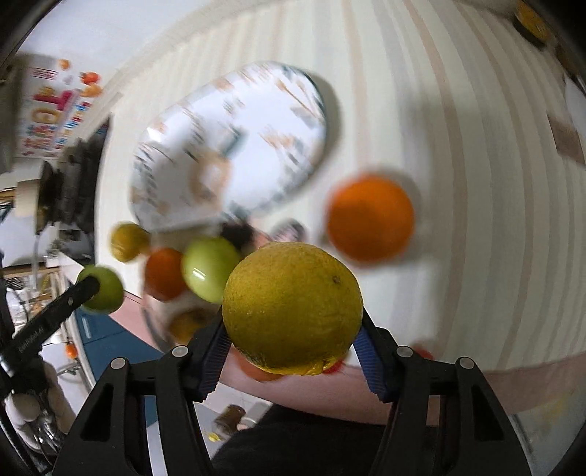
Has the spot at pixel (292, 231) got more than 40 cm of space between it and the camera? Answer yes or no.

no

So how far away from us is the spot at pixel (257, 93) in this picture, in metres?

0.19 m

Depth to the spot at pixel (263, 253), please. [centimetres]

9 cm

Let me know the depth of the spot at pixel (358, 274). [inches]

7 in

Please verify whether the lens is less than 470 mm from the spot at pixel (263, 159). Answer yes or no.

yes

